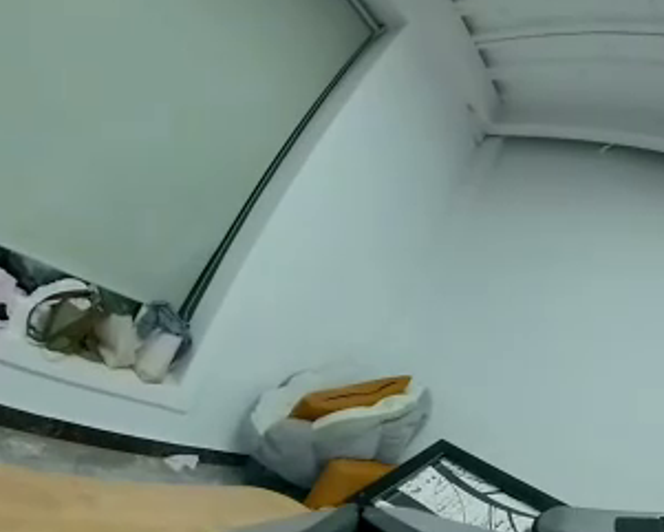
point (210, 71) distance from viewpoint ... 1.4 m
depth reading for point (612, 277) ... 1.3 m
closest to lens, point (164, 80) or point (409, 232) ... Point (164, 80)
point (89, 259) depth from viewpoint ... 1.3 m
nearest to cam (point (159, 382)|point (314, 173)) ... Point (159, 382)
